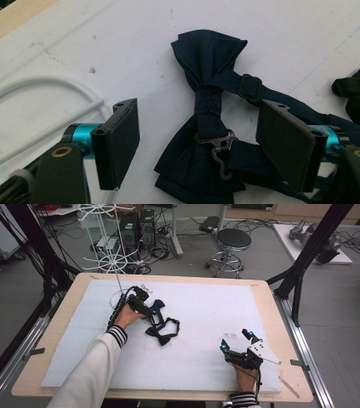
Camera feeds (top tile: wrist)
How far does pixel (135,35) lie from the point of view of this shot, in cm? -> 15.6
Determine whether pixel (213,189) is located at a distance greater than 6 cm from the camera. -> yes
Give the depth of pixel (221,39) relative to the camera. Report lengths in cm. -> 13.3
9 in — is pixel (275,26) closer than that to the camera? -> yes
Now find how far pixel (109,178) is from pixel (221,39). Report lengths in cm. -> 11.3
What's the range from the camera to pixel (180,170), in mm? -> 111
